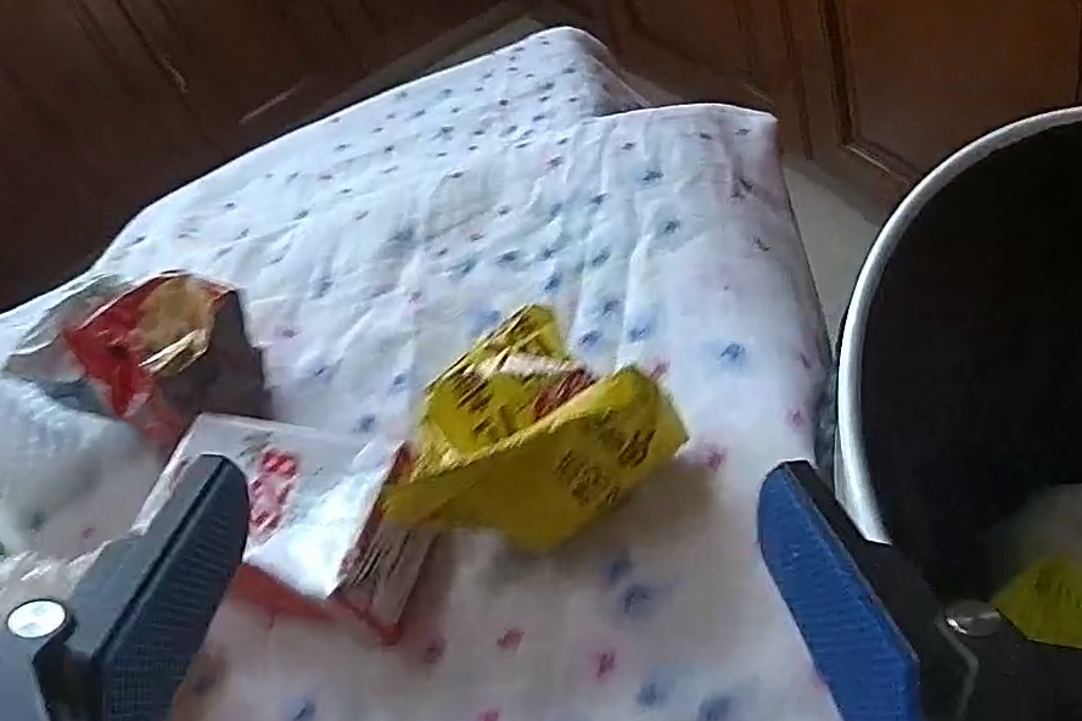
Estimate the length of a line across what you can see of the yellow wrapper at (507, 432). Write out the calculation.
Real size ≈ 5.1 cm
Endpoints: (450, 366), (585, 524)
Apparent size = √((585 − 450)² + (524 − 366)²) = 208 px
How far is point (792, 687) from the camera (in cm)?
12.8
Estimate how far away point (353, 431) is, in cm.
23.7
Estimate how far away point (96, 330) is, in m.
0.255
